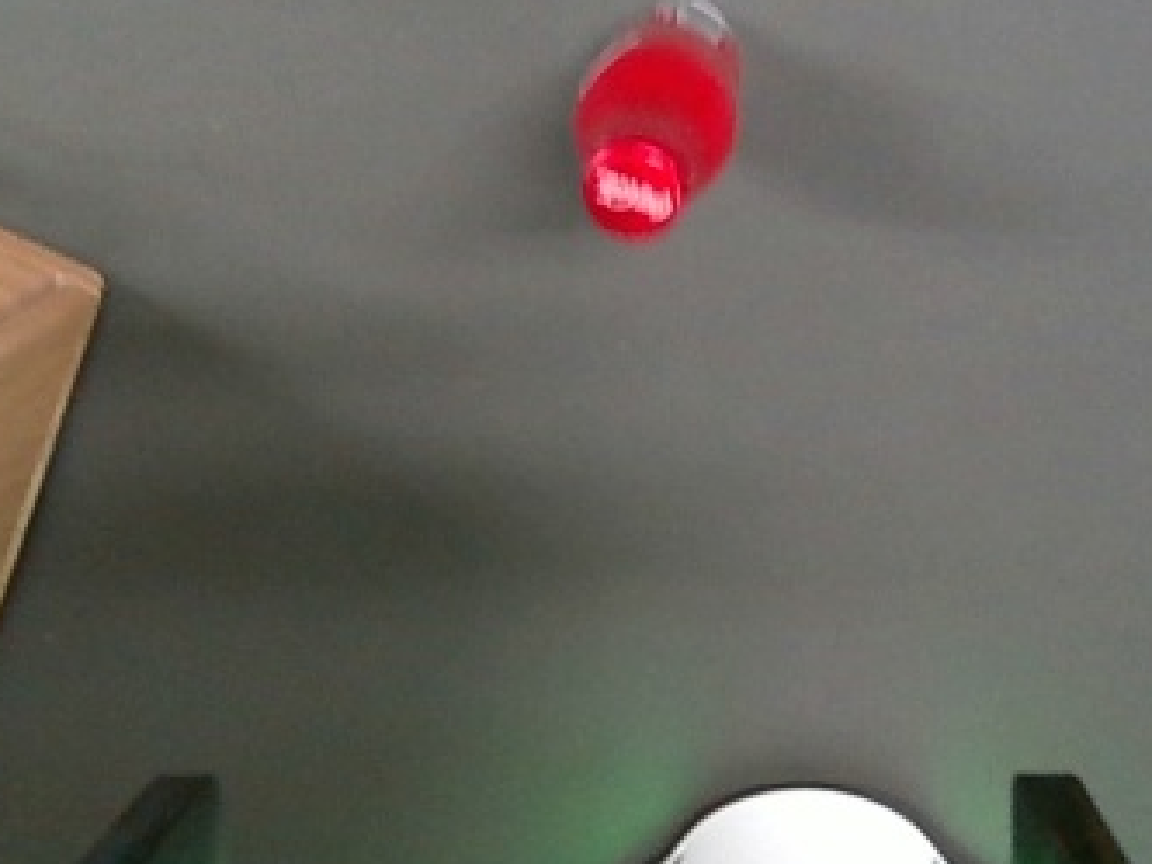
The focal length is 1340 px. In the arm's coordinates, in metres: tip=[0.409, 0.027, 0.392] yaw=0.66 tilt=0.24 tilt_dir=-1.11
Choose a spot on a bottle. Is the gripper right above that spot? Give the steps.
Bottle: pixel (657, 98)
Going straight down, the gripper lands at: (709, 116)
Gap right in the picture ≈ -0.011 m
Gap up in the picture ≈ 0.034 m
Picture right, in the arm's axes = (cos(yaw), sin(yaw)) = (cos(0.66), sin(0.66)) = (0.790, 0.613)
Picture up, in the arm's axes = (-sin(yaw), cos(yaw)) = (-0.613, 0.790)
Move = gap right × picture right + gap up × picture up = -0.011 × (0.790, 0.613) + 0.034 × (-0.613, 0.790) = (-0.030, 0.020) m
New position = tip + move = (0.409, 0.027) + (-0.030, 0.020) = (0.379, 0.047) m
Length of the move = √((-0.030)² + 0.020²) = 0.036 m
Lined up (within 0.02 m)? 0.036 ≥ 0.02, so no
